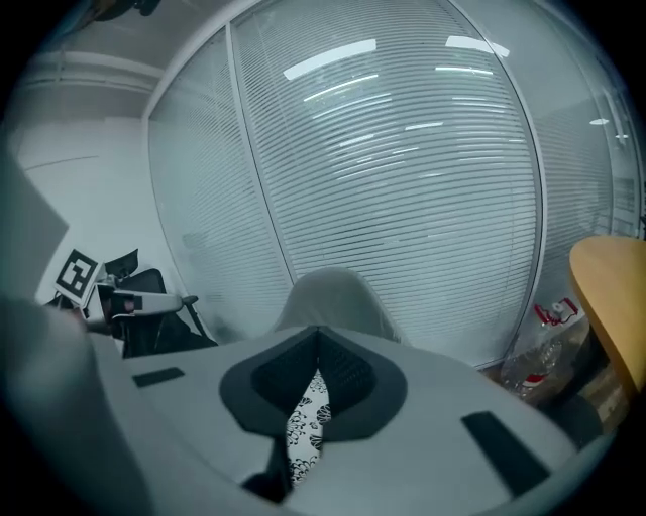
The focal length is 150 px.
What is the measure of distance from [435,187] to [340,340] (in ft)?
1.750

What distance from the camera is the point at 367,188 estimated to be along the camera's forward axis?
466 mm

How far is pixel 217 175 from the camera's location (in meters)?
0.631

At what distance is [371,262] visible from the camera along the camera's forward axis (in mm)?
533

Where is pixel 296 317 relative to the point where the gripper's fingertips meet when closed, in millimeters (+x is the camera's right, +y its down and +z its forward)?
(-87, 169, 392)

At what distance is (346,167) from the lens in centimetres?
46.5

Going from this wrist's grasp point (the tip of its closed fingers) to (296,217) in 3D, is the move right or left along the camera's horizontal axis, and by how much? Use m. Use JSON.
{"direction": "left", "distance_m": 0.098}

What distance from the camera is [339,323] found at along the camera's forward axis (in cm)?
47.8

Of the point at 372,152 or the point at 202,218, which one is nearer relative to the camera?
the point at 372,152

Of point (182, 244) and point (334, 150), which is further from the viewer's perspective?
point (182, 244)

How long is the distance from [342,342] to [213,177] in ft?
3.034

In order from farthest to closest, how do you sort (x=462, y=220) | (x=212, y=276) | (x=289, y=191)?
(x=212, y=276) → (x=289, y=191) → (x=462, y=220)

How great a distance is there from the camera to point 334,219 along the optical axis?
0.531m

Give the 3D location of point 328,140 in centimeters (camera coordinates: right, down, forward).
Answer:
(1.8, -38.7, 45.0)

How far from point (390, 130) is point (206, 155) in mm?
889

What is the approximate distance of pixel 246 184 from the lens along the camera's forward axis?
59.6cm

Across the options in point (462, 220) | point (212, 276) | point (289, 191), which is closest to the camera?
point (462, 220)

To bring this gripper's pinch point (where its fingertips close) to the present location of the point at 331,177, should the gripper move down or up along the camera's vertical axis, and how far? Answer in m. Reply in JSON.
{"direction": "up", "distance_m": 0.313}

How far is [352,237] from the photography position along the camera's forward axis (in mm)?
531

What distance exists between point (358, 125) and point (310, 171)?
229 mm

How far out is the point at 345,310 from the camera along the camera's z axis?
463mm

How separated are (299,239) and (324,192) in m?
0.204

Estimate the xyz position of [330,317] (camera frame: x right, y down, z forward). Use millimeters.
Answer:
(24, 216, 489)

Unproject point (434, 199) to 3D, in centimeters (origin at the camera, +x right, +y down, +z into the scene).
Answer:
(35.4, -17.5, 40.8)

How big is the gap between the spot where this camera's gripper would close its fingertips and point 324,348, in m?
0.020

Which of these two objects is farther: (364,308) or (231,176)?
(231,176)

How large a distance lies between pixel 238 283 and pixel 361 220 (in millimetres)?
733
